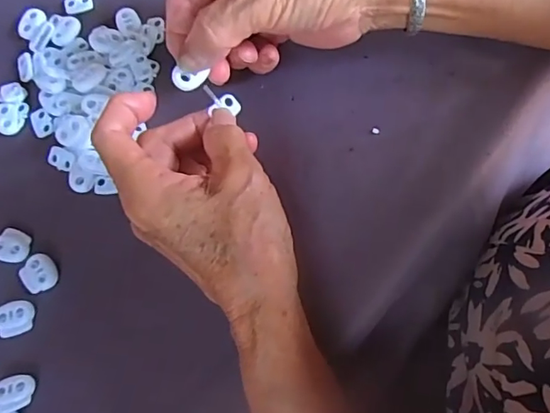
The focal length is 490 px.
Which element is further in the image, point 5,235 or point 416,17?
point 5,235

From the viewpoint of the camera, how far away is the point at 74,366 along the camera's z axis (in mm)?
301

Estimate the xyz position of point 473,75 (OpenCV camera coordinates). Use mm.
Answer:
(130, -85, 302)

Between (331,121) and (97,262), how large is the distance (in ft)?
0.551

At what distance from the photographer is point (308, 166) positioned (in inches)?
12.05

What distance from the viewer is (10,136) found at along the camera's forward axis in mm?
348

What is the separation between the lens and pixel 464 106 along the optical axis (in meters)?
0.301

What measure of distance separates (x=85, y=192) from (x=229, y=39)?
13.8cm

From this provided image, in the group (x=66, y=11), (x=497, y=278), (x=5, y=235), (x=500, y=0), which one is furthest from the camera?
(x=66, y=11)

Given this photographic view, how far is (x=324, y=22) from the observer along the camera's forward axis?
0.877ft

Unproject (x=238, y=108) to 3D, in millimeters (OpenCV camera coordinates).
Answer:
(-19, -57, 292)

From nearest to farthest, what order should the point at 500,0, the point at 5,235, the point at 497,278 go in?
the point at 500,0 → the point at 497,278 → the point at 5,235

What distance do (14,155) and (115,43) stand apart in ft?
0.320

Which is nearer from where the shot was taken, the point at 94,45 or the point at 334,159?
the point at 334,159

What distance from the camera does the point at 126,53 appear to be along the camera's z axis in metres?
0.345

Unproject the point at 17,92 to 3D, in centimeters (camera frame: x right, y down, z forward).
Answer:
(-16.4, -7.4, 35.2)

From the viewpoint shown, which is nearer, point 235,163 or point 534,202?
point 235,163

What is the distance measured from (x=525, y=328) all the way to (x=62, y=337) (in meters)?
0.270

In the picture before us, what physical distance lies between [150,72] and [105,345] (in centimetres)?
17.6

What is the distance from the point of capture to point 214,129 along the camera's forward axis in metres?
0.270

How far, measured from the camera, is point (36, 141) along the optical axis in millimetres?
344

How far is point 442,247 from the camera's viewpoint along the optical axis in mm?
296

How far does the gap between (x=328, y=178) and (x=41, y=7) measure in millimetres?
238
